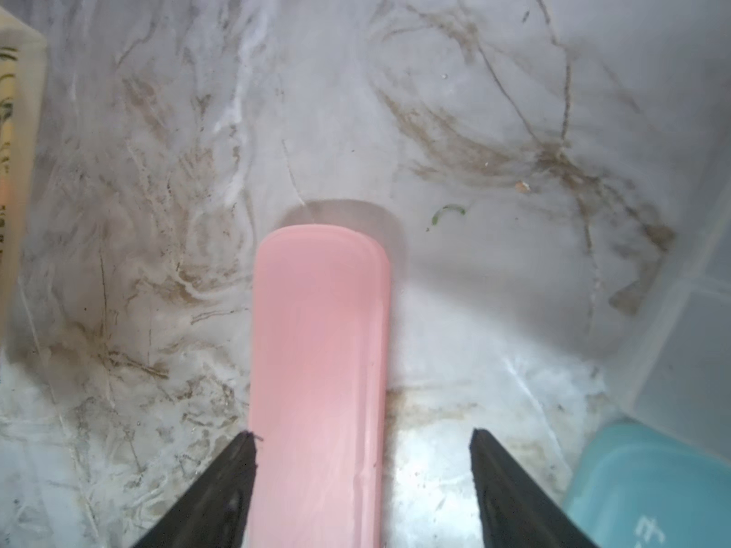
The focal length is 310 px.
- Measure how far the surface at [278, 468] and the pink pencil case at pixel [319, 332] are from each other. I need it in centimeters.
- 7.7 centimeters.
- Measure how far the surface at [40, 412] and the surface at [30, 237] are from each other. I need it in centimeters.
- 16.6 centimeters.
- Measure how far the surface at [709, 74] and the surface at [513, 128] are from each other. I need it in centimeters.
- 5.9 centimeters.
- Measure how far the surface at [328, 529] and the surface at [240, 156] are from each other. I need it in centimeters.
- 20.3 centimeters.
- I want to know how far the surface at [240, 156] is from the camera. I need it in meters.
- 0.190 meters.
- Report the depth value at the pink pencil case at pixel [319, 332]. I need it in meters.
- 0.154 meters.
